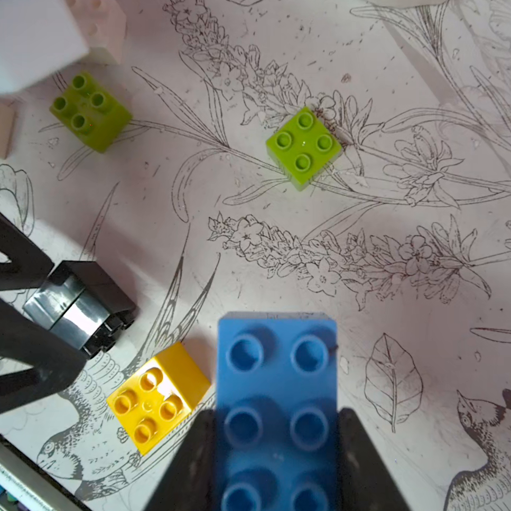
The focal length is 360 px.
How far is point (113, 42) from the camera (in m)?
0.223
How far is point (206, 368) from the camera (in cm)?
21.2
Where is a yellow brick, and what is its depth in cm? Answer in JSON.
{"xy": [158, 396], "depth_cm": 17.6}
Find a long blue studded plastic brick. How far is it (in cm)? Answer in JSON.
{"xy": [275, 489], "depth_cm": 8.3}
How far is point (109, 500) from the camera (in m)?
0.208
